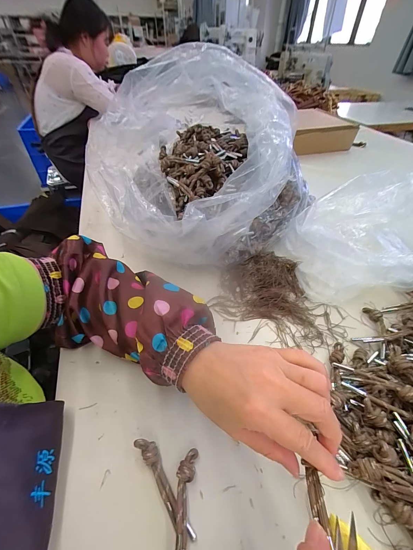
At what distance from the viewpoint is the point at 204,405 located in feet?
0.643

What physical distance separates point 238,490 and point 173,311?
0.580 feet

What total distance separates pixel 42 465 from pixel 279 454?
0.194 metres

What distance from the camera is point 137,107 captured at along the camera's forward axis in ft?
1.422

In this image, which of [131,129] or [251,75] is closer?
[251,75]

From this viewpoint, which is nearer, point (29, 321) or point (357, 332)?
point (29, 321)

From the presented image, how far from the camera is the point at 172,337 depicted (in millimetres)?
225

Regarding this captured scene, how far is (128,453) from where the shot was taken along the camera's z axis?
23.6 cm

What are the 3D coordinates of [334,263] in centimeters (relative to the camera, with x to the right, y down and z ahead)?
(19.8, -1.6, 38.3)

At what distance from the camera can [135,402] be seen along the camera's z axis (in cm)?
27.0

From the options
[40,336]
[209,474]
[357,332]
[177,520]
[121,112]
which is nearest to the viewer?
[177,520]

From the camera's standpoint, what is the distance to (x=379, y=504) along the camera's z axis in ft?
0.696

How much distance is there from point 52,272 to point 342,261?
39.5 centimetres

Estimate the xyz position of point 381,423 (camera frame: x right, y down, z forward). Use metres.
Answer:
(0.170, 0.146, 0.232)

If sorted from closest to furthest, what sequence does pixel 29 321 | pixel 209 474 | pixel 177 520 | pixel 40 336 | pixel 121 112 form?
1. pixel 177 520
2. pixel 209 474
3. pixel 29 321
4. pixel 121 112
5. pixel 40 336

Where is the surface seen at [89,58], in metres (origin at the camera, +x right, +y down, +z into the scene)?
(-0.615, -1.134, 1.362)

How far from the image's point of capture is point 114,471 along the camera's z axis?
0.224m

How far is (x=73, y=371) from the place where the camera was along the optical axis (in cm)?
29.5

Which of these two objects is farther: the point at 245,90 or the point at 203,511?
the point at 245,90

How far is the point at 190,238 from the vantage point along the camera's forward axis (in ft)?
1.167

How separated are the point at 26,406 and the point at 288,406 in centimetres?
21.6

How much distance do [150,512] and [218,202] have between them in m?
0.335

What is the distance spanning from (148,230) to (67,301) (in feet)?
0.500
